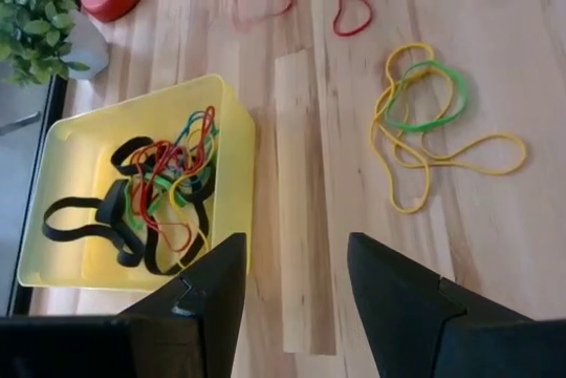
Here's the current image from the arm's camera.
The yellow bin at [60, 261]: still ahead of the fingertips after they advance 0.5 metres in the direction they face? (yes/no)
No.
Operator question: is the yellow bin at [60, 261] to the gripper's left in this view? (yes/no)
Yes.
